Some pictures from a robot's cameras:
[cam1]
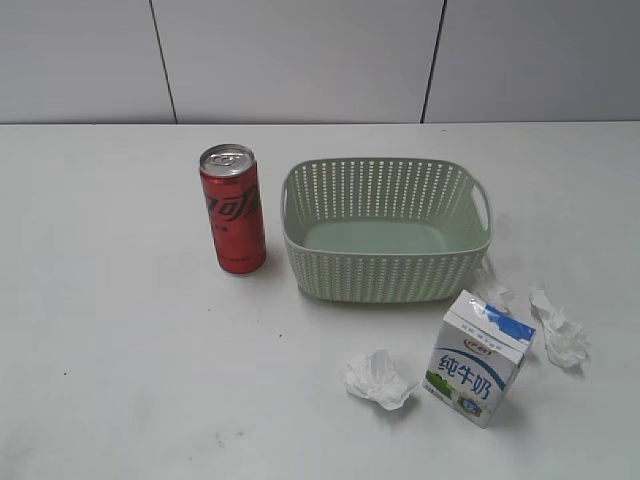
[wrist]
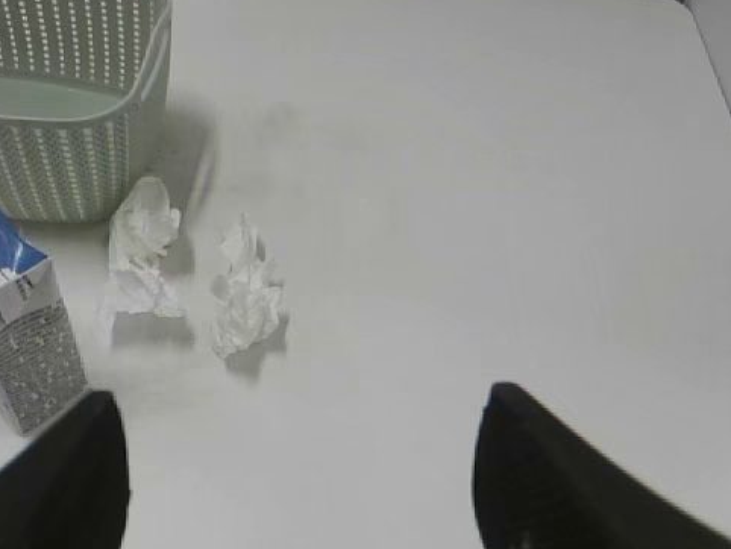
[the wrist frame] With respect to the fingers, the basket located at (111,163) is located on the left.
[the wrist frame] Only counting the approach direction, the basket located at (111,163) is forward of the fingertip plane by 0.286 m.
